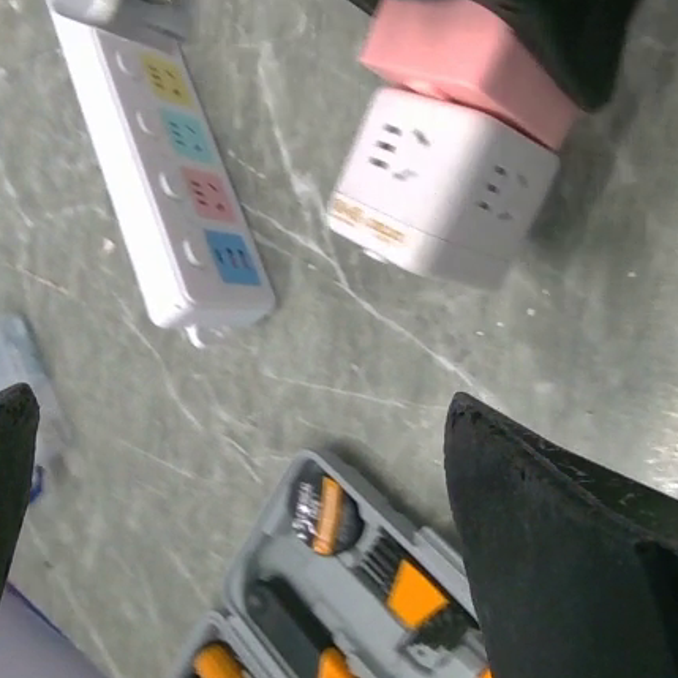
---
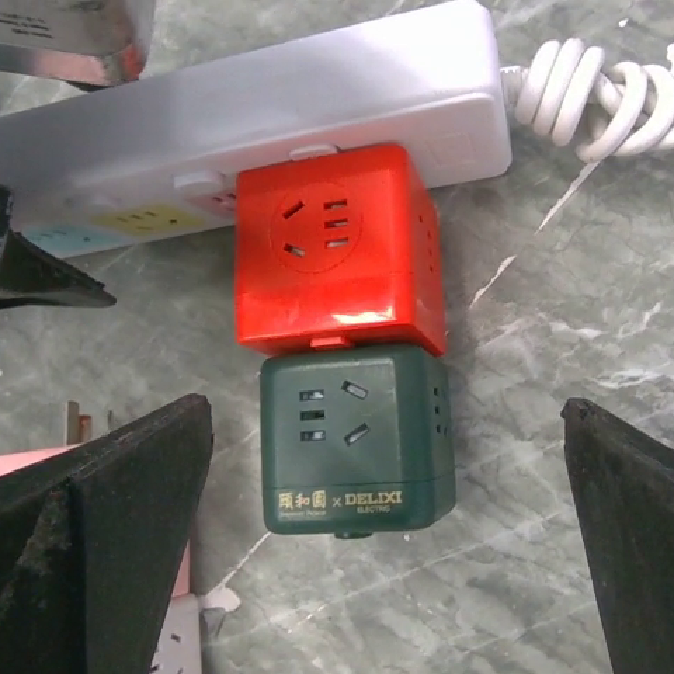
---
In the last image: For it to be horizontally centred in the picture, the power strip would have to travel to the right.
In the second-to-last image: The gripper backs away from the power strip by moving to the right.
